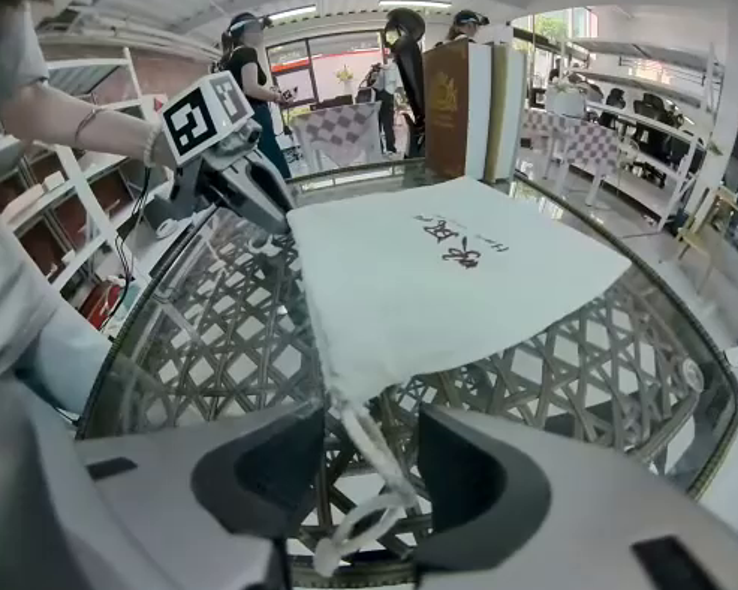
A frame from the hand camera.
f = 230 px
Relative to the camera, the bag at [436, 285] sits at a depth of 16.8 centimeters.
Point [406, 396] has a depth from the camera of 13.5 centimeters.
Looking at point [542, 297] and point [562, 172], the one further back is point [562, 172].
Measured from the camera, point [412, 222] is 23.5 centimeters away.
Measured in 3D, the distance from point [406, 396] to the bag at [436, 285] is 8.4 centimeters.
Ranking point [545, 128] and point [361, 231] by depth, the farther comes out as point [545, 128].
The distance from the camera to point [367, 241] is 21.4 centimeters.
